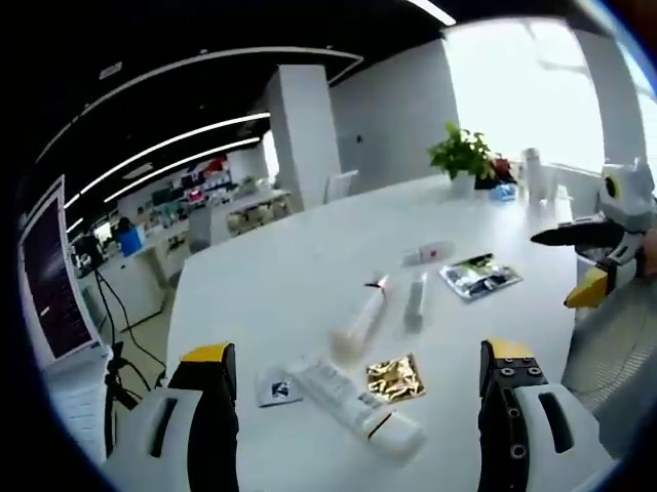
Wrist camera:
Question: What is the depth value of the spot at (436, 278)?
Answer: 405 mm.

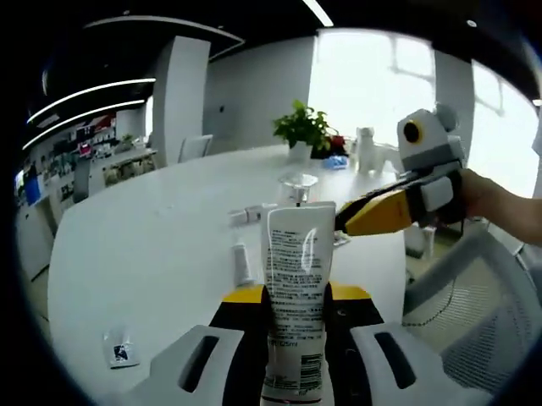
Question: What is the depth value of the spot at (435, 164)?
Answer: 132 mm.

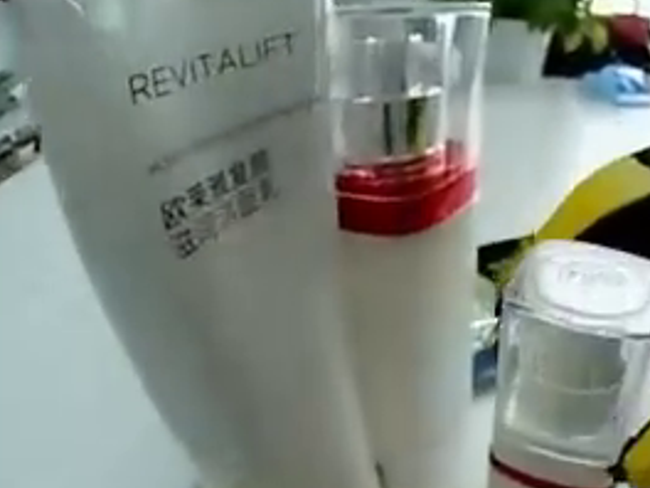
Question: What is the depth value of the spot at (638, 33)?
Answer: 1150 mm.

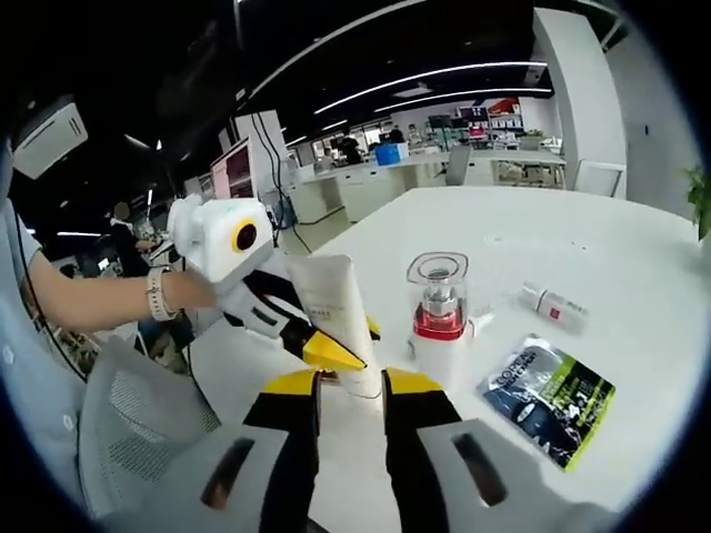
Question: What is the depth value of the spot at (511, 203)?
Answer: 639 mm.

